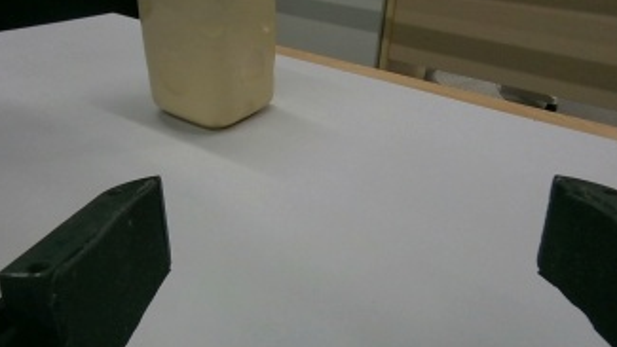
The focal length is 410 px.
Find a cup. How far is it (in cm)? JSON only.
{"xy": [205, 0], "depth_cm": 26.6}
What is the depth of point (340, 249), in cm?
21.6
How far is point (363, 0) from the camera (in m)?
1.462
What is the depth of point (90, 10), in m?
1.098
